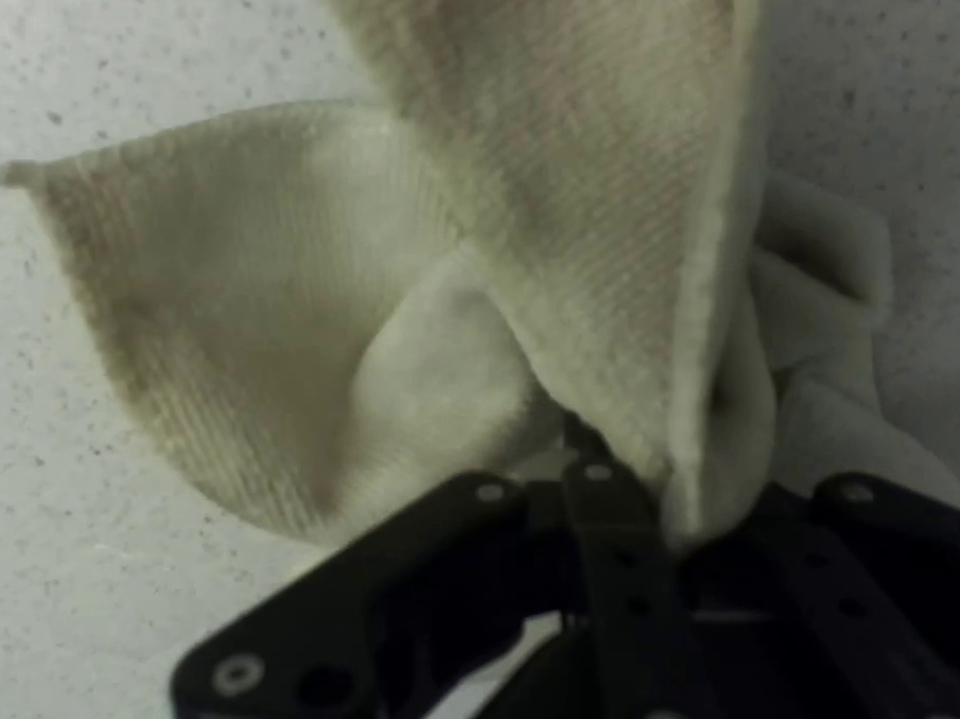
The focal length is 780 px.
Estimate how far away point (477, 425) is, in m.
0.159
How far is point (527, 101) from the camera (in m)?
0.140
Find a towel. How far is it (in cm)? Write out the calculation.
Pixel: (416, 269)
Edge pixels: (59, 251), (888, 251)
Span in the image = 888 - 59 = 829 px
Real span ≈ 16.6 cm
Depth = focal length · real span / span in the image = 780 · 16.6 / 829 = 15.6 cm
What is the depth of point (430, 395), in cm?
16.1
